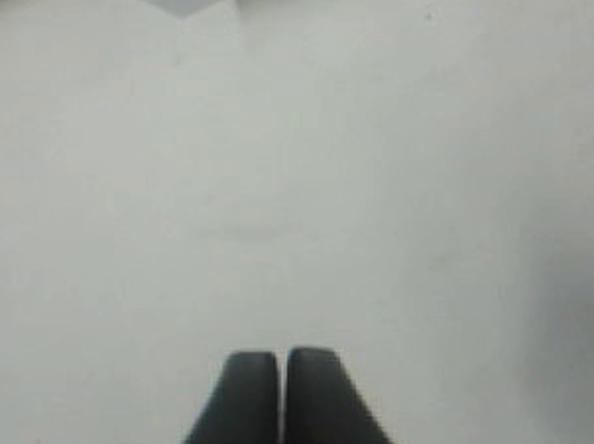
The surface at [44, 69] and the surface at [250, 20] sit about 62 millimetres from each other.
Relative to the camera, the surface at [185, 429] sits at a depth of 220 millimetres.
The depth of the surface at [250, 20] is 224 millimetres.
